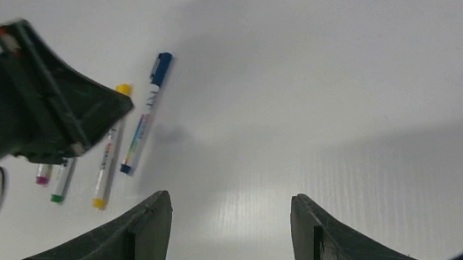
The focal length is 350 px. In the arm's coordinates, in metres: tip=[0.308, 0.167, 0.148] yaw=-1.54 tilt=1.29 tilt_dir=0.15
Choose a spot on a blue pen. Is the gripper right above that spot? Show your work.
Blue pen: pixel (163, 59)
Spot straight below the gripper: (309, 243)
Offset right in the image ≈ -0.144 m
Offset up in the image ≈ 0.205 m
Image right, in the arm's axes = (cos(yaw), sin(yaw)) = (cos(-1.54), sin(-1.54)) = (0.031, -1.000)
Image up, in the arm's axes = (-sin(yaw), cos(yaw)) = (1.000, 0.031)
Move = offset right × image right + offset up × image up = -0.144 × (0.031, -1.000) + 0.205 × (1.000, 0.031) = (0.201, 0.150) m
Goal = tip + move = (0.308, 0.167) + (0.201, 0.150) = (0.509, 0.317) m
Distance to move = √(0.201² + 0.150²) = 0.251 m
Lined up (within 0.02 m)? 0.251 ≥ 0.02, so no
